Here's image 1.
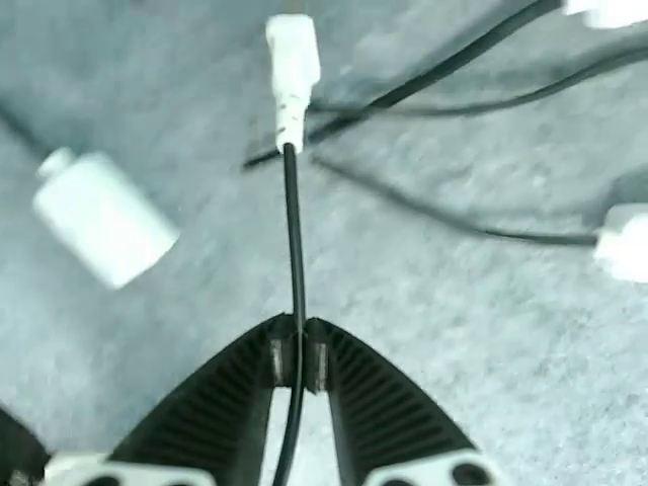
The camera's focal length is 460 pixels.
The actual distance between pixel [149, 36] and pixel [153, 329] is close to 13.4 cm.
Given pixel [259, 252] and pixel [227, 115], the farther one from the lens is pixel [259, 252].
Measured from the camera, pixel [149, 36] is 16.6 cm away.
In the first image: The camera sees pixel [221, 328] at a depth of 22.5 cm.
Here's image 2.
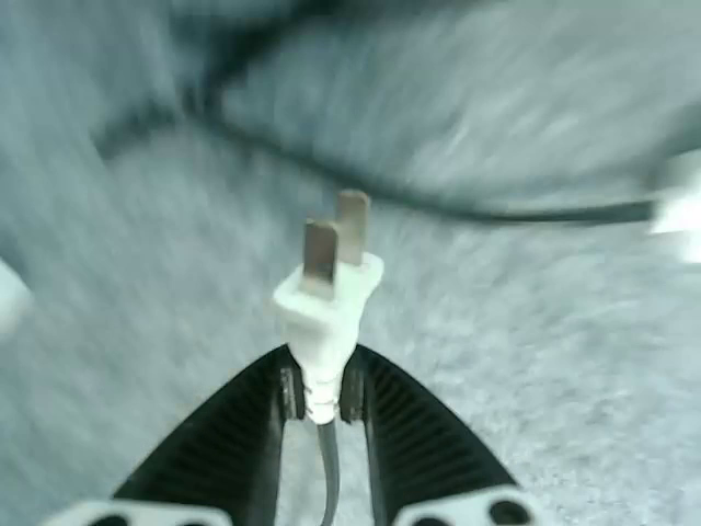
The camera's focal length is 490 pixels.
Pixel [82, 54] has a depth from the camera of 12.3 cm.
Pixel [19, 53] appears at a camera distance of 12.2 cm.
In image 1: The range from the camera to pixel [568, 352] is 23.1 cm.
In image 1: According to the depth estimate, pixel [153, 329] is 22.6 cm from the camera.
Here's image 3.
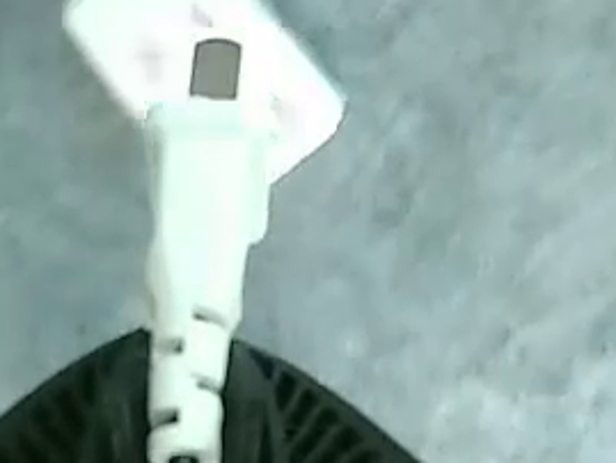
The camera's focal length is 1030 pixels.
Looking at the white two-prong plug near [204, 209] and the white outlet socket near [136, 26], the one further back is the white outlet socket.
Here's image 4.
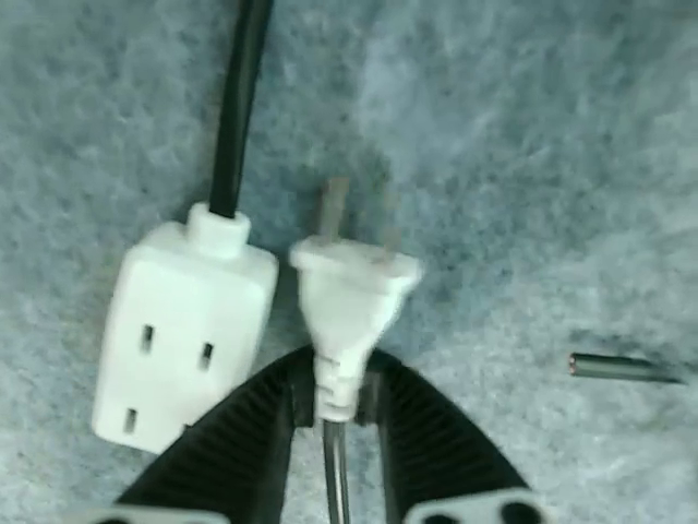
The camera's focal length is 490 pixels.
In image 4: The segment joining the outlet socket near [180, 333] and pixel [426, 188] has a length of 5.7 cm.
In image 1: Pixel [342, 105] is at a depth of 17.6 cm.
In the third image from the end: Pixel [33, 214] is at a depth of 13.9 cm.
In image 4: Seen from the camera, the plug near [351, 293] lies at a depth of 9.5 cm.
